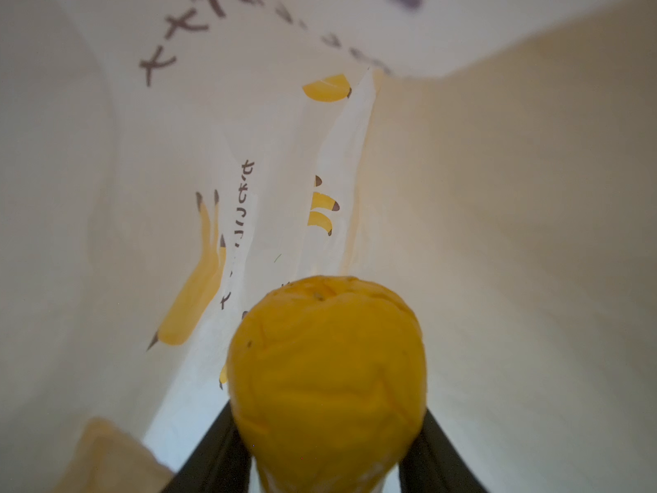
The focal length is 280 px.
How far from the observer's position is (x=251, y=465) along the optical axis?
89mm

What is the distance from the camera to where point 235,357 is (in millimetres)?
74

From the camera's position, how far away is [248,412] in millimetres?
68

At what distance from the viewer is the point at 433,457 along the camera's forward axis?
6.2 cm

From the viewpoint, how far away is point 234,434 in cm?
7.8

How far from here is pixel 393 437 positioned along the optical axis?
0.06m
